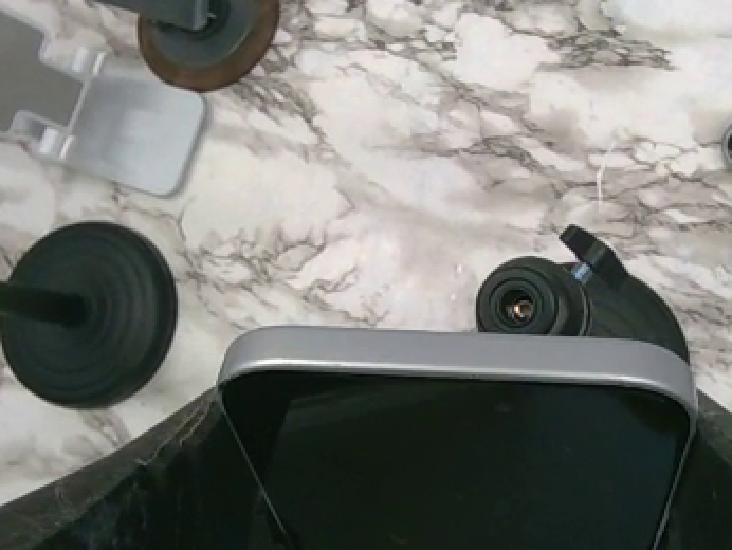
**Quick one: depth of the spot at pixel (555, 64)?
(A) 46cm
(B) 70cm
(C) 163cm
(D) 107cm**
(A)

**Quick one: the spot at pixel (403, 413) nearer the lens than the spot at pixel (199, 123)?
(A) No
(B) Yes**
(B)

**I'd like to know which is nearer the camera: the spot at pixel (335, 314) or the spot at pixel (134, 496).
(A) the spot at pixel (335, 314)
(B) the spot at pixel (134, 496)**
(B)

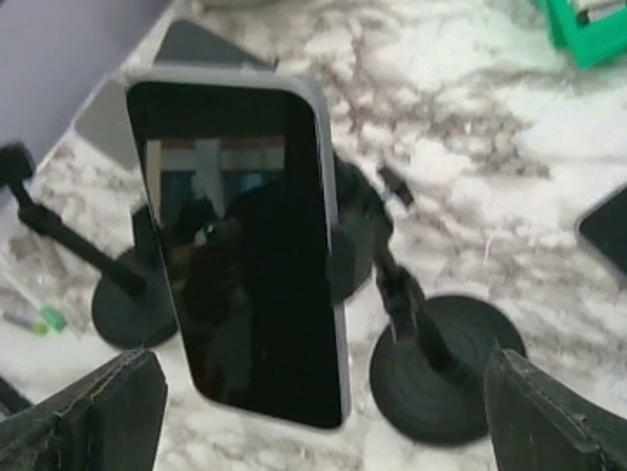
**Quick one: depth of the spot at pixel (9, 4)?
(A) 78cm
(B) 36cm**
(A)

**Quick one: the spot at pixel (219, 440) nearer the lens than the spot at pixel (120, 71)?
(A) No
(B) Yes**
(B)

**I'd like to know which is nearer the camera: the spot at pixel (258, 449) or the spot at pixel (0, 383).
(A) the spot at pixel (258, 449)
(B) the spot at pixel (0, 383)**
(A)

